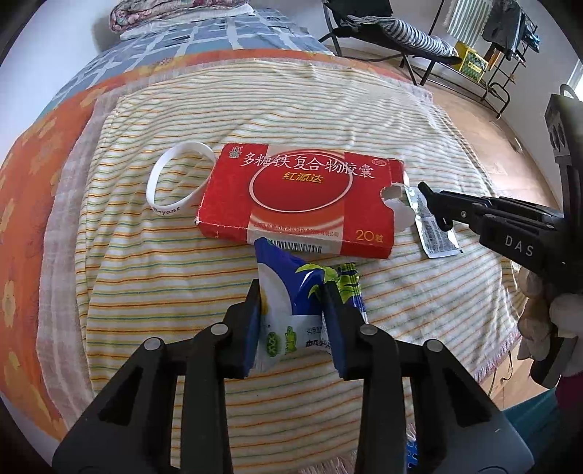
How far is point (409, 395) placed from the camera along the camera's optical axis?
122mm

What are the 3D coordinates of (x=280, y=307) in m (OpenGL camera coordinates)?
(-0.005, -0.036, -0.100)

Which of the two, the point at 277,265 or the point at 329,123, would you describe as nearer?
the point at 277,265

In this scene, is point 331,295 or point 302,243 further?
point 302,243

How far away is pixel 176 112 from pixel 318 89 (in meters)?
0.19

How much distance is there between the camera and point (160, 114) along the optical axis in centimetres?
20.6

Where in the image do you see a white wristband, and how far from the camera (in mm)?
(175, 182), 170 mm

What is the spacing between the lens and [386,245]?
0.14 metres

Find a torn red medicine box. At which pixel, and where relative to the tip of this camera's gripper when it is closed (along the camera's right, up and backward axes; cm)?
(306, 197), offset (1.0, 5.7, -2.0)

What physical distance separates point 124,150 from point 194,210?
4.86 inches

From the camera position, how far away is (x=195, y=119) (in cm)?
20.8

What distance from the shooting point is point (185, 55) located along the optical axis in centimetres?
33.3

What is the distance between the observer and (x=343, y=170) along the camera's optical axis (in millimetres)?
159

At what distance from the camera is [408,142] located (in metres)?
0.25

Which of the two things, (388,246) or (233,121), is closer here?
(388,246)

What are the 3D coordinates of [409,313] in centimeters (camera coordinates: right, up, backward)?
(9.3, -6.6, -15.4)

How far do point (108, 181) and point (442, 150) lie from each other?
1.406 ft

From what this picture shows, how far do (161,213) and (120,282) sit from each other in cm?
6.3

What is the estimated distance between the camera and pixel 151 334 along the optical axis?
119mm
